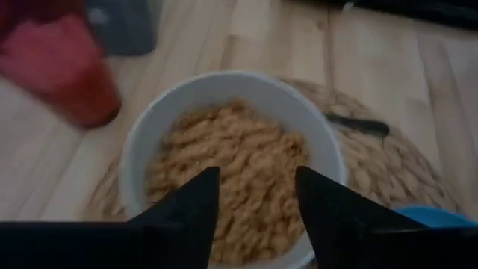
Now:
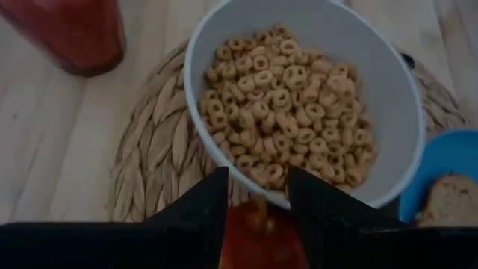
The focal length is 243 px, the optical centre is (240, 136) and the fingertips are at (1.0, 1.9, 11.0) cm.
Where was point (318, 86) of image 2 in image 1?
[242, 161]
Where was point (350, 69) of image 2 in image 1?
[297, 140]
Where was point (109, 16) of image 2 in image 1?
[103, 87]
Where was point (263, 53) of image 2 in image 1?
[206, 126]
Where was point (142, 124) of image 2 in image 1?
[114, 175]
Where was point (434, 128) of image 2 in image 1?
[406, 200]
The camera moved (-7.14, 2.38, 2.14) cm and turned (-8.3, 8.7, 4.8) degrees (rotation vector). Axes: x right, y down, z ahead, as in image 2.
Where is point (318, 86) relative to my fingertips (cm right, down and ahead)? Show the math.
Same point in image 1: (242, 161)
Lens distortion: small
Without the rotation = (242, 161) rotated by (8.3, -8.7, -4.8) degrees = (206, 127)
Shift in x = 206 - 318 = -112 px
Pixels from centre = 206 - 240 = -34 px
Depth = (focal length * move right - pixels from centre * move ahead) / shift = (243 * (-7.14) - (-34) * 2.14) / (-112) = (-1735.02 - (-72.76)) / (-112) = -1662.26 / (-112) = 14.8 cm
Right of the camera = (x - centre x) * depth / focal length = (318 - 240) * 14.8 / 243 = 4.8 cm
Down from the camera = (y - centre y) * depth / focal length = (86 - 136) * 14.8 / 243 = -3.0 cm
Offset = (right, down, depth) - fingertips = (4.8, -3.0, 14.8) - (1.0, 1.9, 11.0) = (3.8, -4.9, 3.8) cm
Between the fingers? no
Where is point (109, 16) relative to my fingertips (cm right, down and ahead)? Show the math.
Same point in image 1: (103, 87)
Lens distortion: small
Without the rotation = (103, 87) rotated by (8.3, -8.7, -4.8) degrees = (36, 57)
Shift in x = 36 - 109 = -73 px
Pixels from centre = 36 - 240 = -204 px
Depth = (focal length * move right - pixels from centre * move ahead) / shift = (243 * (-7.14) - (-204) * 2.14) / (-73) = (-1735.02 - (-436.56)) / (-73) = -1298.46 / (-73) = 17.8 cm
Right of the camera ≈ -9.8 cm
Down from the camera ≈ -8.9 cm
Offset = (right, down, depth) - fingertips = (-9.8, -8.9, 17.8) - (1.0, 1.9, 11.0) = (-10.8, -10.8, 6.8) cm
Between the fingers? no
